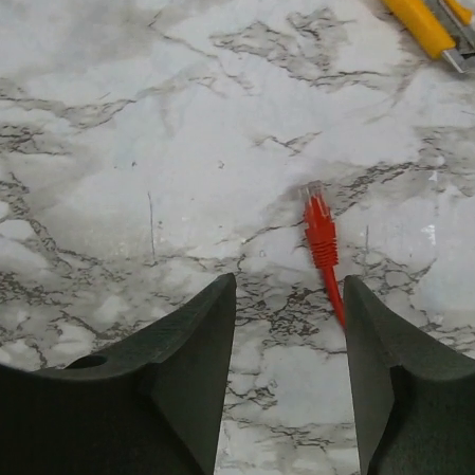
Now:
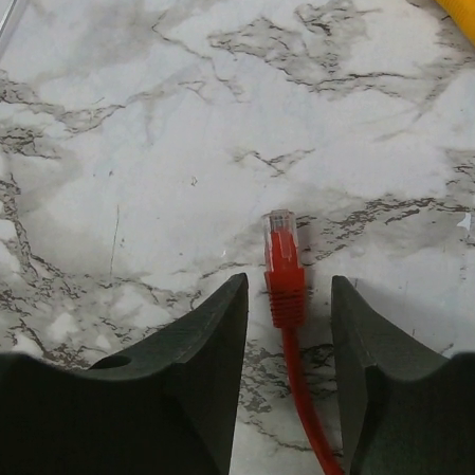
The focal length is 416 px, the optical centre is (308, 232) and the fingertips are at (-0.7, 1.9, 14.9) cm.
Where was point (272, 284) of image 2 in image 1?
[312, 237]
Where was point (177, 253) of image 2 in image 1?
[216, 226]
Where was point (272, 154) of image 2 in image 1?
[287, 138]
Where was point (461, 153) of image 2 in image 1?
[425, 129]
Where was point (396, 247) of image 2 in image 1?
[391, 199]
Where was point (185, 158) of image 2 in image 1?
[209, 145]
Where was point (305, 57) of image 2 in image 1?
[301, 57]
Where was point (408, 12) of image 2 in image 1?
[376, 23]
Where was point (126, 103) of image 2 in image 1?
[136, 97]
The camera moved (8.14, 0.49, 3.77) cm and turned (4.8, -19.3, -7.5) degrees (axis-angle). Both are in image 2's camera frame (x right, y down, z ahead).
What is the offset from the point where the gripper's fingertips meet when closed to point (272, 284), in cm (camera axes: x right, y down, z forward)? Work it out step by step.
In image 1: (312, 237)
Lens distortion: small
Corrected for the turn = (312, 237) rotated by (-4.8, 19.3, 7.5) degrees = (455, 284)
Disparity in x = 455 - 272 = 183 px
Pixels from centre = 455 - 308 = 147 px
Depth = (focal length * move right - pixels from centre * move ahead) / disparity = (416 * 8.14 - 147 * 3.77) / 183 = (3386.24 - 554.19) / 183 = 2832.05 / 183 = 15.5 cm
Right of the camera = (x - centre x) * depth / focal length = (272 - 308) * 15.5 / 416 = -1.3 cm
Down from the camera = (y - centre y) * depth / focal length = (284 - 232) * 15.5 / 416 = 1.9 cm
Offset = (right, down, depth) - fingertips = (-1.3, 1.9, 15.5) - (-0.7, 1.9, 14.9) = (-0.6, 0.0, 0.6) cm
Between the fingers? yes
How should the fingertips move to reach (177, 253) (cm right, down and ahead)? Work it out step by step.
In image 1: (216, 226)
Lens distortion: small
Corrected for the turn = (216, 226) rotated by (-4.8, 19.3, 7.5) degrees = (357, 258)
Disparity in x = 357 - 177 = 180 px
Pixels from centre = 357 - 308 = 49 px
Depth = (focal length * move right - pixels from centre * move ahead) / disparity = (416 * 8.14 - 49 * 3.77) / 180 = (3386.24 - 184.73) / 180 = 3201.51 / 180 = 17.8 cm
Right of the camera = (x - centre x) * depth / focal length = (177 - 308) * 17.8 / 416 = -5.6 cm
Down from the camera = (y - centre y) * depth / focal length = (253 - 232) * 17.8 / 416 = 0.9 cm
Offset = (right, down, depth) - fingertips = (-5.6, 0.9, 17.8) - (-0.7, 1.9, 14.9) = (-4.9, -1.0, 2.9) cm
Between the fingers? no
